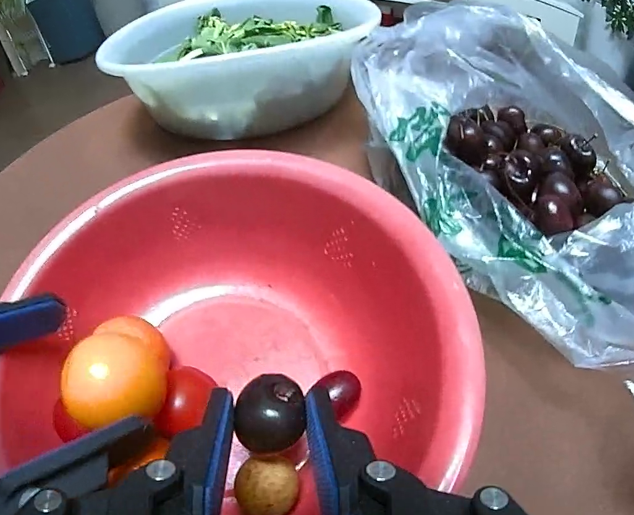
**Question:** Find a dark cherry. Give the pixel, then the depth in mm. Return JSON.
**Answer:** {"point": [270, 412], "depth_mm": 109}

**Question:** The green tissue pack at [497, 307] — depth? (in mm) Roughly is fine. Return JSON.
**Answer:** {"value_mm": null}

**Question:** Point to a small tan fruit. Return JSON.
**Answer:** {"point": [267, 489]}

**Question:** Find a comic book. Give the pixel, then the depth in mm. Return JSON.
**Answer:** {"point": null, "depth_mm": null}

